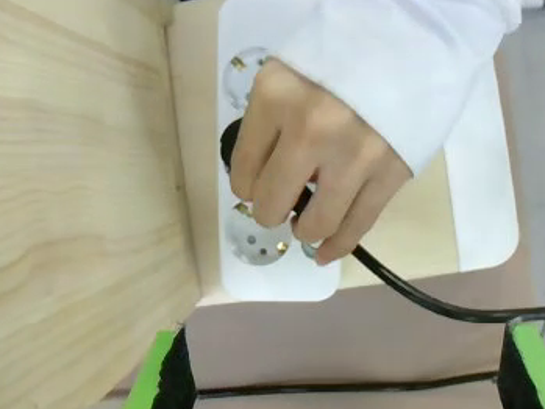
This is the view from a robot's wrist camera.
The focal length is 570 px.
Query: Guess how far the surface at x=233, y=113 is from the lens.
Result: The range from the camera to the surface at x=233, y=113 is 31.9 cm.
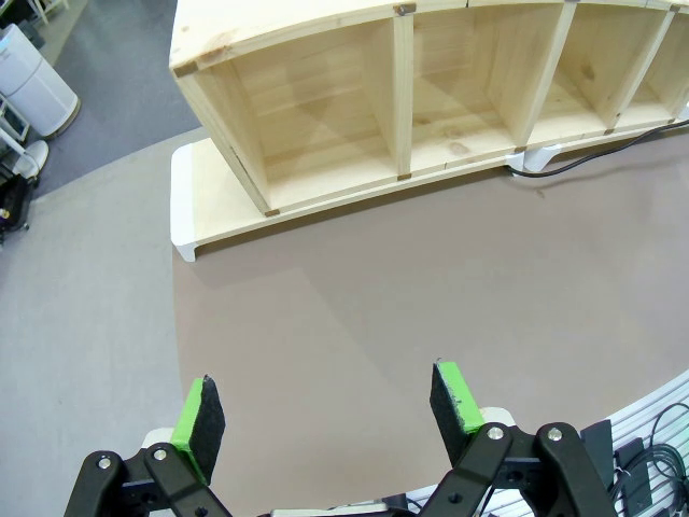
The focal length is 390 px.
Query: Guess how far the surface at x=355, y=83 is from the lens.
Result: The range from the camera to the surface at x=355, y=83 is 57.6 cm.
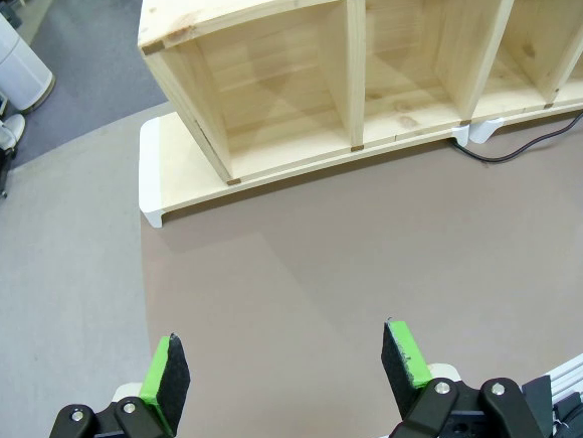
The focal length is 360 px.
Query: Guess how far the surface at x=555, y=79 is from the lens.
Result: The range from the camera to the surface at x=555, y=79 is 46.3 cm.
